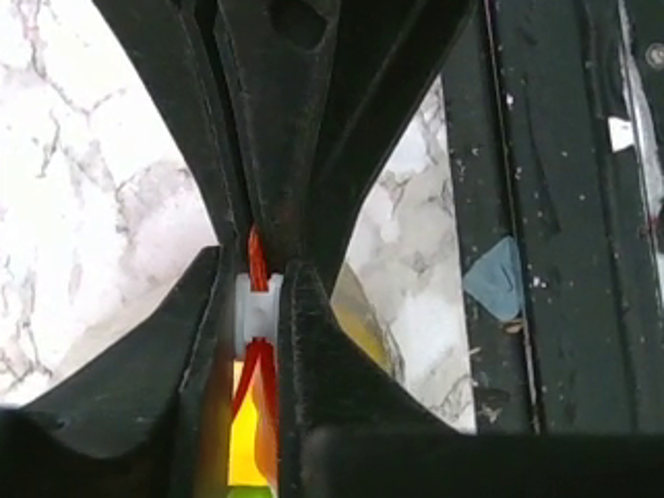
1. what is distance of the spot at (44, 416) to the camera
A rough figure will do. Spell it out.
Seventy-six millimetres
2. I'm wondering how far the spot at (180, 348) is from the spot at (44, 416). A rough figure will do. Spell it out.
Twenty-four millimetres
3. Which of the spot at (197, 145) and the spot at (180, 348) is at the greater distance from the camera?
The spot at (197, 145)
4. How far does the camera sit from the spot at (497, 44)? A rough figure will do. Spell it out.
Three hundred ninety-seven millimetres
5. How far is the spot at (174, 168) to the spot at (497, 44)? A rough figure will do. Spell it out.
One hundred sixty-nine millimetres
6. Depth of the spot at (274, 131) from the viewer? A rough figure will do. Spell it out.
One hundred twenty-six millimetres
7. What's the distance to the spot at (129, 308) from the camera position? A rough figure will do. Spell it out.
Three hundred eighty-two millimetres
